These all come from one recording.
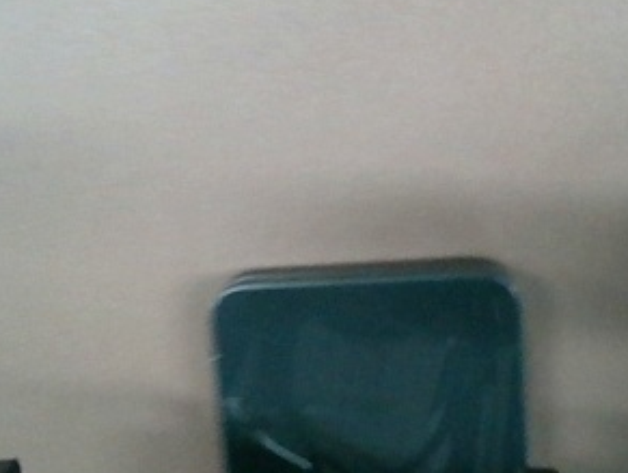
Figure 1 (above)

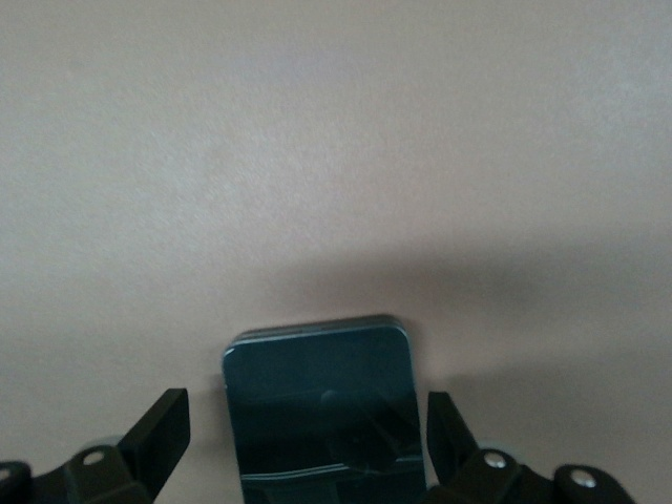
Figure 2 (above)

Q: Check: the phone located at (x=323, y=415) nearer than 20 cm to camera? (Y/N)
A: Y.
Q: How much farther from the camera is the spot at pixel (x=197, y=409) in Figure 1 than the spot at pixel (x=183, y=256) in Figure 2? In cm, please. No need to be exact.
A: 5 cm.
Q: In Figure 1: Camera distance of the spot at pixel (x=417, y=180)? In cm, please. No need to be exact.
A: ~20 cm.
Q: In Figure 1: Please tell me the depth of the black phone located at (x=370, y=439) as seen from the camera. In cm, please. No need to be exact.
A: ~20 cm.
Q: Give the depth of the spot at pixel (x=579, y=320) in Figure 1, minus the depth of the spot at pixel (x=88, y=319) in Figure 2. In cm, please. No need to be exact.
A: 3 cm.
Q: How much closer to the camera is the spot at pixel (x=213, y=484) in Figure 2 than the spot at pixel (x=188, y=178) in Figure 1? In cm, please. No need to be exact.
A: 3 cm.
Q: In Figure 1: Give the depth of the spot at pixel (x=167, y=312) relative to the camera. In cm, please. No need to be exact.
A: ~21 cm.
